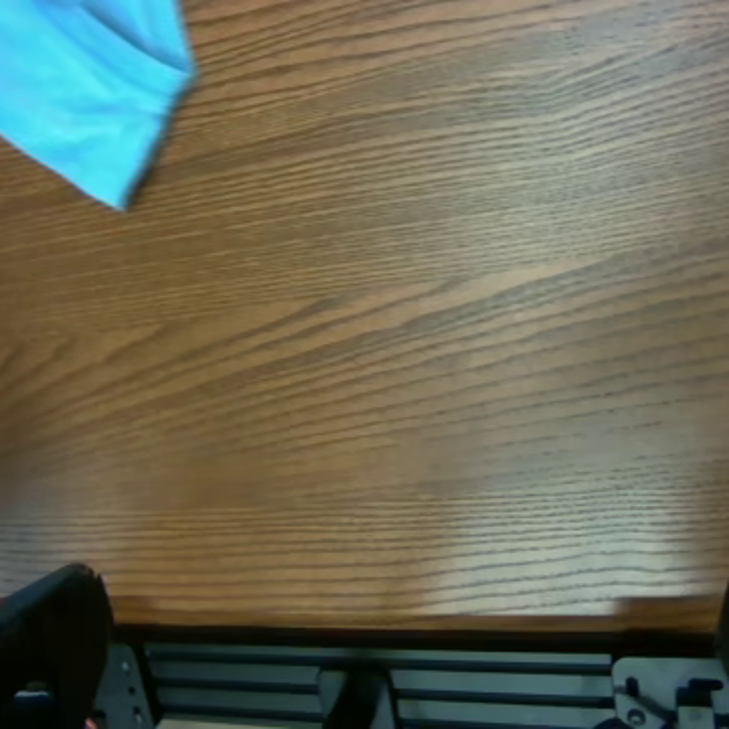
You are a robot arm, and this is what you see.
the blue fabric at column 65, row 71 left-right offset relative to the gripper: left 20.4 centimeters
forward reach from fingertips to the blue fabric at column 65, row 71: 34.1 centimeters
